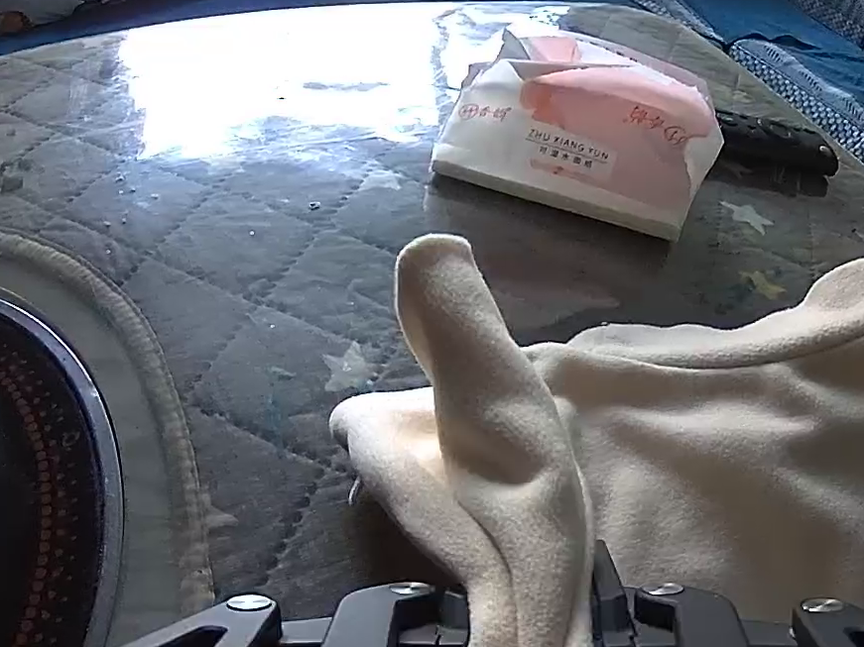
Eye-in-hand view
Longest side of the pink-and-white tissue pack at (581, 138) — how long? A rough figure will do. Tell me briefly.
Looks like 116 mm.
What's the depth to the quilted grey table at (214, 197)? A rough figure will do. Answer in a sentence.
I'd say 292 mm.
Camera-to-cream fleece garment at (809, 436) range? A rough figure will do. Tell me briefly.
189 mm, roughly.
